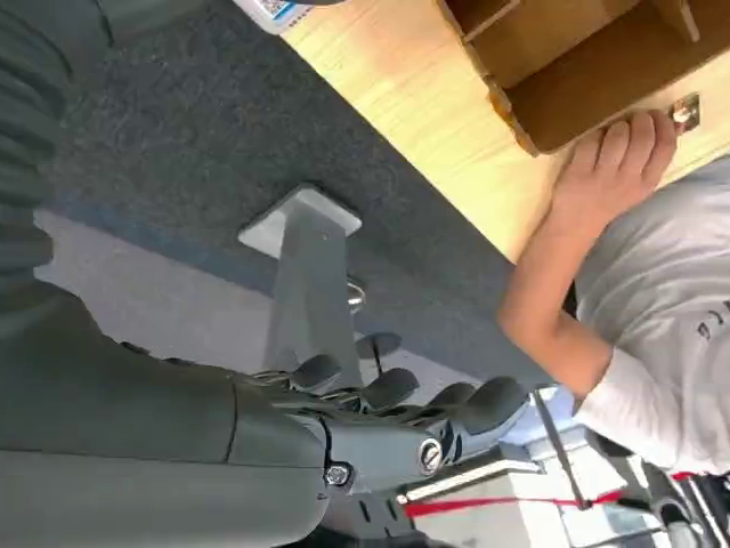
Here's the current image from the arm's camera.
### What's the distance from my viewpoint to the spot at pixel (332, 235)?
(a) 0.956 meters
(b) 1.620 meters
(b) 1.620 meters

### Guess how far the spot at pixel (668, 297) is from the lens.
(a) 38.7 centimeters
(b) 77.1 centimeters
(b) 77.1 centimeters

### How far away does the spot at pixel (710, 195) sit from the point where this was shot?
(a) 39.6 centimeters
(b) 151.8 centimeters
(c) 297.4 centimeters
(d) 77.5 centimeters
(d) 77.5 centimeters

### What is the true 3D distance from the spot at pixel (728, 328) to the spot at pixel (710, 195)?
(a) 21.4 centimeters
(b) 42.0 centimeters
(a) 21.4 centimeters

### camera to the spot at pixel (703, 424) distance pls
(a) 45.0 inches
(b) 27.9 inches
(b) 27.9 inches

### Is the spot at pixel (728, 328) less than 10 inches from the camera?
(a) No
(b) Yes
(a) No

